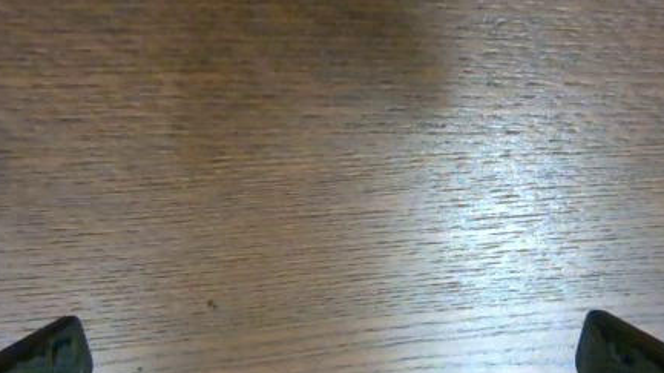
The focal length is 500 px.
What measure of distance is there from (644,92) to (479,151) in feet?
0.132

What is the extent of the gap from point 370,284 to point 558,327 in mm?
69

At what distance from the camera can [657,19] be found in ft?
0.337

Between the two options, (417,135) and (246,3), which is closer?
(246,3)

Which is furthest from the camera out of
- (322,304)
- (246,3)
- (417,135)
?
(322,304)

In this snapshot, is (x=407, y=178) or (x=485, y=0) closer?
(x=485, y=0)

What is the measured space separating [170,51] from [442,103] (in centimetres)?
5.8

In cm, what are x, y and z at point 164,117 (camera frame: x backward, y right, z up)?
(-10.5, -3.5, 1.5)

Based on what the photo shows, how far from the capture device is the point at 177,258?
0.419 feet

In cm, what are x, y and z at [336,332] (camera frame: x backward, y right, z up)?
(-15.1, 0.1, -4.3)

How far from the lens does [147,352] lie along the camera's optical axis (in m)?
0.147

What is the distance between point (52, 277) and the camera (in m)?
0.127

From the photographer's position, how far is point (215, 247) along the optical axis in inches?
5.00

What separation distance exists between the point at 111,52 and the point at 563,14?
0.299ft

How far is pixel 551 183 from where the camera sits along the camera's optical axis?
126 mm

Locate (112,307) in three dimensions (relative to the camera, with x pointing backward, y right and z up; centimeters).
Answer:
(-13.5, -5.9, -3.2)

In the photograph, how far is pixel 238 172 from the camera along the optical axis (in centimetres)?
11.5

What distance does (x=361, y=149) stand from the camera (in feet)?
0.375

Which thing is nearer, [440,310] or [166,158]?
[166,158]

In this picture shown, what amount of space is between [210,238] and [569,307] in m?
0.112

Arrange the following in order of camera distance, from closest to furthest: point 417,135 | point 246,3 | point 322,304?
point 246,3 < point 417,135 < point 322,304

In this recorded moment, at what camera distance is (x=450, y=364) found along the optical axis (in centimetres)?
16.7
